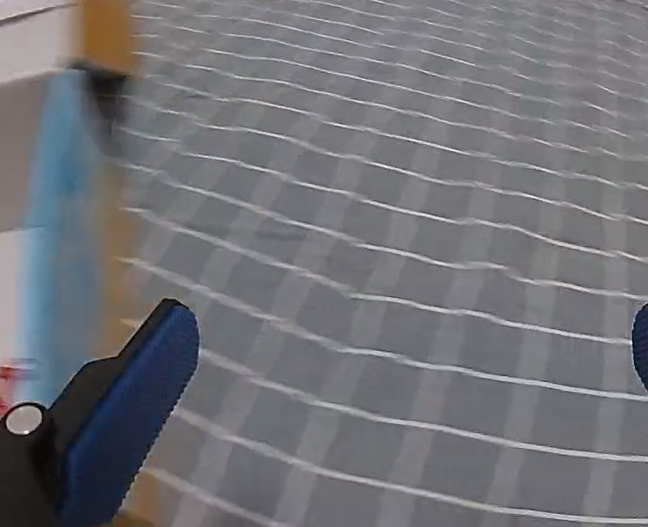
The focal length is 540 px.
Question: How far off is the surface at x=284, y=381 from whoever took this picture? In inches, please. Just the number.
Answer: 11.8

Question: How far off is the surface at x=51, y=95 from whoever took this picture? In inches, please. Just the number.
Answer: 11.5

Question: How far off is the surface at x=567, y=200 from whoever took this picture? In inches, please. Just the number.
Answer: 14.5

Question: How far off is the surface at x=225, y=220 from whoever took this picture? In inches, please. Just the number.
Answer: 14.4

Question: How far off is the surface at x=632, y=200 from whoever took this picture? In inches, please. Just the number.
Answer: 14.3

